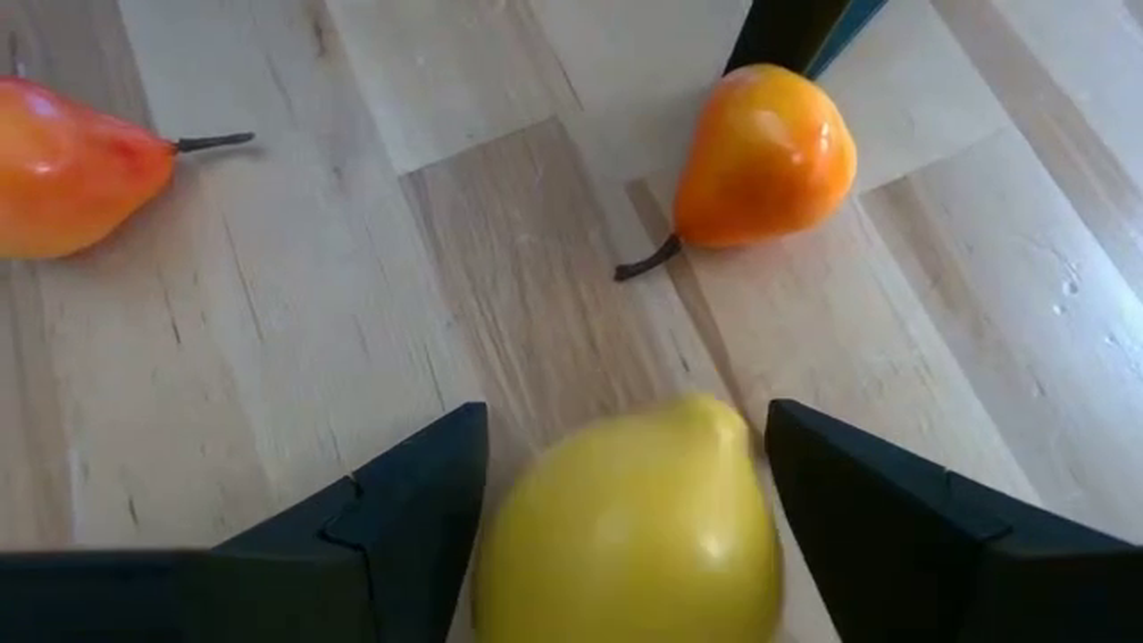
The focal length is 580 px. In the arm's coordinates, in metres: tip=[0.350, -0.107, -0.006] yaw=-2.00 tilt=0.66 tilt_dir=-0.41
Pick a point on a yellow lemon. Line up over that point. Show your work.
Yellow lemon: at (629, 533)
Going straight down, the gripper lands at: (640, 421)
Gap right in the image: about -0.004 m
Gap up in the image: about -0.018 m
Image right, in the arm's axes = (cos(yaw), sin(yaw)) = (cos(-2.00), sin(-2.00)) = (-0.416, -0.909)
Image up, in the arm's axes = (-sin(yaw), cos(yaw)) = (0.909, -0.416)
Move = gap right * image right + gap up * image up = -0.004 * (-0.416, -0.909) + (-0.018) * (0.909, -0.416) = (-0.015, 0.011) m
New position = tip + move = (0.350, -0.107) + (-0.015, 0.011) = (0.335, -0.096) m
Length of the move = sqrt((-0.015)^2 + 0.011^2) = 0.019 m
Lined up before moving (within 0.02 m)? 0.019 < 0.02, so yes
